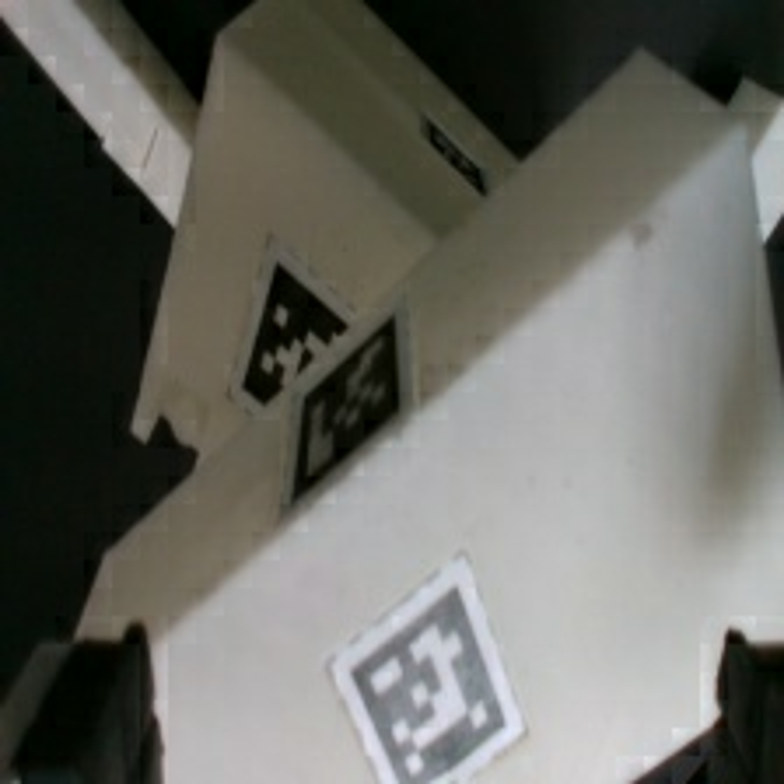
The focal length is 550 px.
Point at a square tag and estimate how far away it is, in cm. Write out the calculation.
Location: (428, 694)
Opposite edges: (348, 708), (497, 656)
Span in the image = √((497 − 348)² + (708 − 656)²) = 158 px
Actual span ≈ 2.6 cm
Depth = focal length × actual span / span in the image = 550 × 2.6 / 158 = 9.1 cm
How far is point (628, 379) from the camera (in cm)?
8.0
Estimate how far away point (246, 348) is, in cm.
12.0
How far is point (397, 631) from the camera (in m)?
0.090
